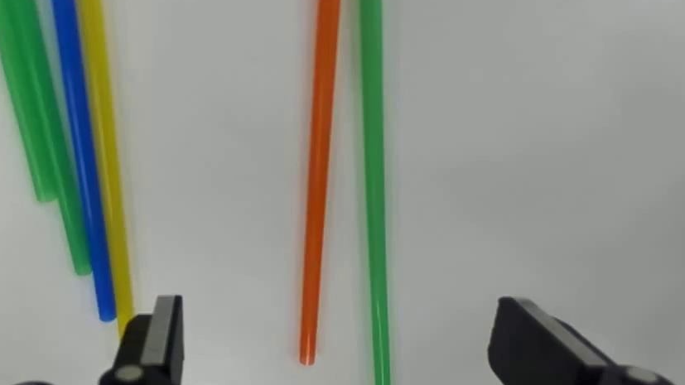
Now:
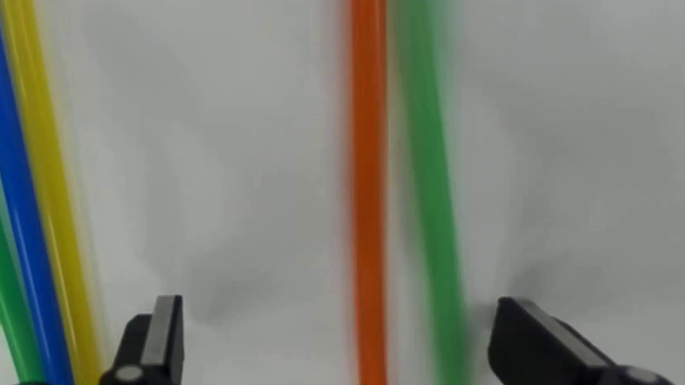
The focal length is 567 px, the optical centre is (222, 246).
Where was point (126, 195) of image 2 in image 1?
[147, 112]
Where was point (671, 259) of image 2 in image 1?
[491, 162]
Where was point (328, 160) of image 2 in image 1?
[287, 92]
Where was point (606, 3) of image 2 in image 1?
out of view
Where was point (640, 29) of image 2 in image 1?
[483, 16]
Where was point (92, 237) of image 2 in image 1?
[121, 140]
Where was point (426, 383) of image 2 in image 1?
[340, 242]
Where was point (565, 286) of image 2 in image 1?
[429, 178]
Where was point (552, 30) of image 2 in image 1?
[431, 13]
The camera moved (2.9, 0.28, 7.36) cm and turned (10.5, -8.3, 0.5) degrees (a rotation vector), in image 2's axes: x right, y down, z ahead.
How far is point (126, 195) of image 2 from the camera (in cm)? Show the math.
In image 1: (147, 112)
Lens distortion: small
With the camera's turn undone = (147, 112) rotated by (-10.5, 8.3, -0.5) degrees = (230, 219)
Parallax in x = 230 - 126 = 104 px
Pixels from centre = 230 - 222 = 8 px
Depth = (focal length * move right - pixels from centre * move ahead) / parallax = (567 * 2.9 - 8 * 7.36) / 104 = (1644.3 - 58.88) / 104 = 1585.42 / 104 = 15.2 cm
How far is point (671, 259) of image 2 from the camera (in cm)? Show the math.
In image 1: (491, 162)
Lens distortion: small
With the camera's turn undone = (491, 162) rotated by (-10.5, 8.3, -0.5) degrees = (596, 261)
Parallax in x = 596 - 671 = -75 px
Pixels from centre = 596 - 222 = 374 px
Depth = (focal length * move right - pixels from centre * move ahead) / parallax = (567 * 2.9 - 374 * 7.36) / (-75) = (1644.3 - 2752.64) / (-75) = -1108.34 / (-75) = 14.8 cm
